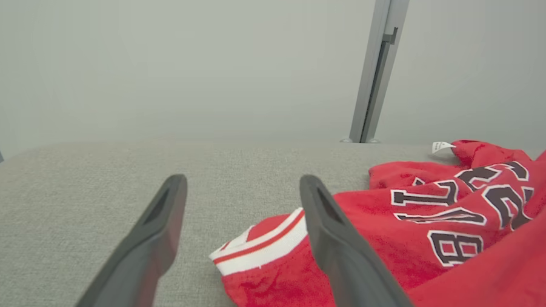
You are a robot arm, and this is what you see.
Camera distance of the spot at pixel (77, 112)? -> 70.9 centimeters
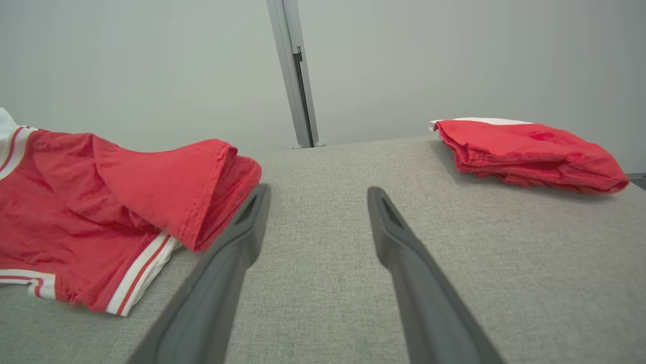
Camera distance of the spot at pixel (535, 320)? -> 15.4 centimeters
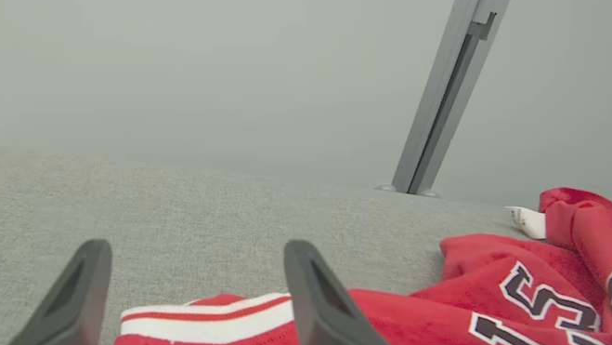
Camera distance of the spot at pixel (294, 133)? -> 70.5 centimeters
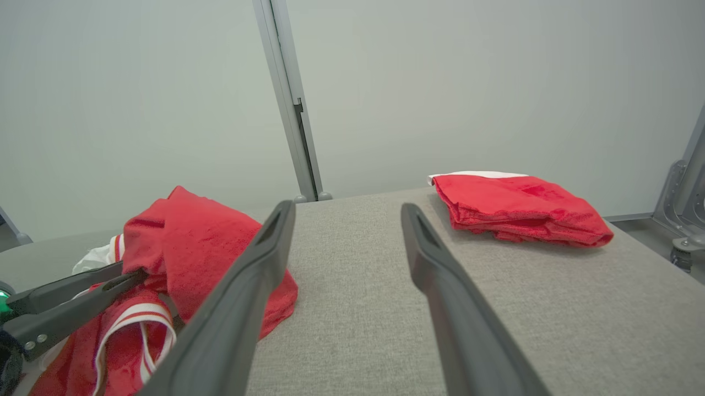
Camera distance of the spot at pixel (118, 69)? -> 61.0 centimeters
